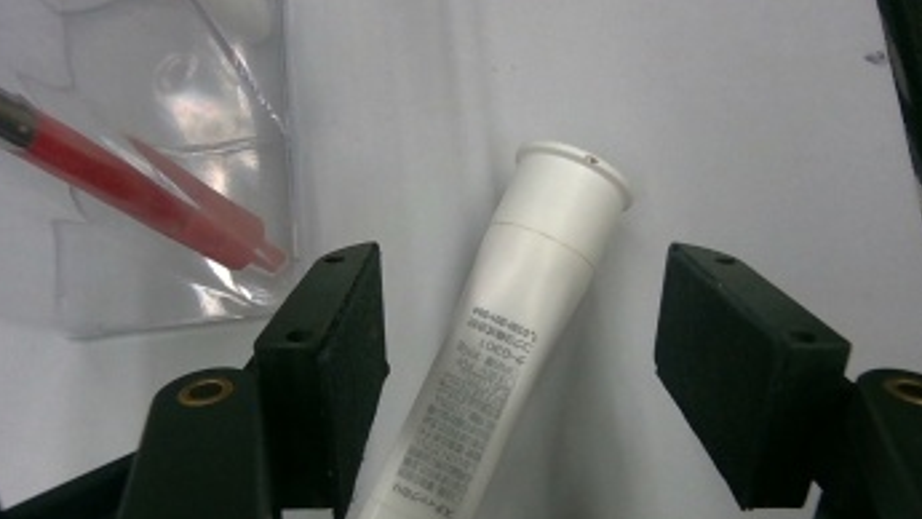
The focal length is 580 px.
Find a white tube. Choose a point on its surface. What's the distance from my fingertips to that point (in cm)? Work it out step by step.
Where the fingertips would meet: pixel (532, 323), depth ≈ 11.2 cm
White tube: pixel (503, 354), depth ≈ 11.1 cm
Forward = object depth - fingertip depth = 11.1 - 11.2 = -0.1 cm
Right of the fingertips ≈ -0.5 cm
Down from the fingertips ≈ 0.6 cm
Distance = √(forward² + right² + down²) = √((-0.1)² + (-0.5)² + 0.6²) = 0.8 cm
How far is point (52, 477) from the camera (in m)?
0.132
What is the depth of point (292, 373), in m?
0.070
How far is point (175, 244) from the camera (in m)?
0.140
